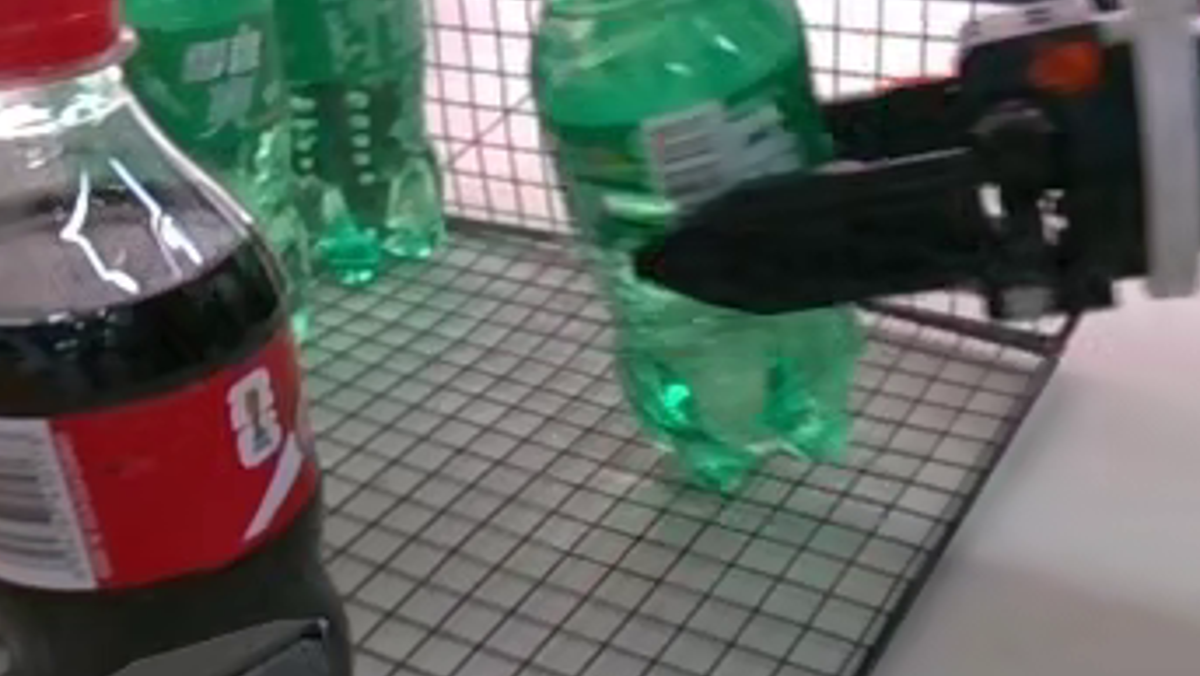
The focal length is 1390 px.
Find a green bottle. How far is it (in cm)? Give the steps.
Location: (694, 127)
Endpoints: (546, 148), (814, 96)
Apparent span = sqrt((814 - 546)^2 + (148 - 96)^2) = 273 px
True span: about 5.9 cm
Distance = focal length * true span / apparent span = 1390 * 5.9 / 273 = 30.0 cm
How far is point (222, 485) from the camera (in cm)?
22.3
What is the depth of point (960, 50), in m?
0.30
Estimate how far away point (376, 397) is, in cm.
39.6
